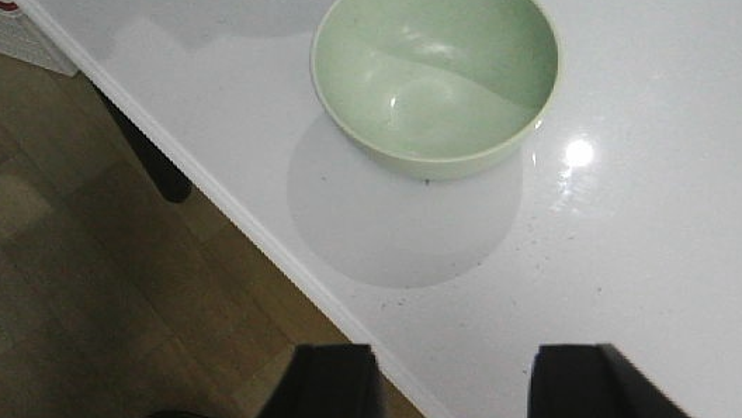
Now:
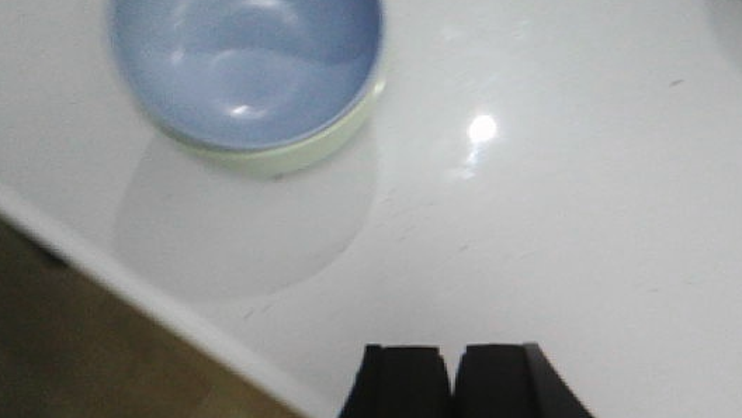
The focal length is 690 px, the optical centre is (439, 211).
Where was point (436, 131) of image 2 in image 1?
[586, 167]
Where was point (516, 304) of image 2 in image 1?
[636, 356]
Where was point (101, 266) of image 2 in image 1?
[258, 232]
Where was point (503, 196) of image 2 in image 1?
[642, 245]
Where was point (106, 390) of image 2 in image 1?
[195, 322]
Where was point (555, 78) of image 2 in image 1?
[716, 137]
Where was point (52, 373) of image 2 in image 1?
[151, 295]
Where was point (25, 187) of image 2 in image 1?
[204, 145]
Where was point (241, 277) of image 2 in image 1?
[379, 270]
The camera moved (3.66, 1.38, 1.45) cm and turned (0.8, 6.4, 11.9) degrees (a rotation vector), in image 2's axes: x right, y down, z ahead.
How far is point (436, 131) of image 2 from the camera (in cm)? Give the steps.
Same point in image 1: (586, 167)
Lens distortion: small
With the camera's turn undone = (586, 167) rotated by (-0.8, -6.4, -11.9) degrees = (496, 156)
Shift in x = 496 - 436 = 60 px
Pixels from centre = 496 - 439 = 57 px
Depth = (focal length * move right - pixels from centre * move ahead) / shift = (690 * 3.66 - 57 * 1.45) / 60 = (2525.4 - 82.65) / 60 = 2442.75 / 60 = 40.7 cm
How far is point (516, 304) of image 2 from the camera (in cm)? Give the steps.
Same point in image 1: (636, 356)
Lens distortion: small
With the camera's turn undone = (636, 356) rotated by (-0.8, -6.4, -11.9) degrees = (582, 327)
Shift in x = 582 - 516 = 66 px
Pixels from centre = 582 - 439 = 143 px
Depth = (focal length * move right - pixels from centre * move ahead) / shift = (690 * 3.66 - 143 * 1.45) / 66 = (2525.4 - 207.35) / 66 = 2318.05 / 66 = 35.1 cm
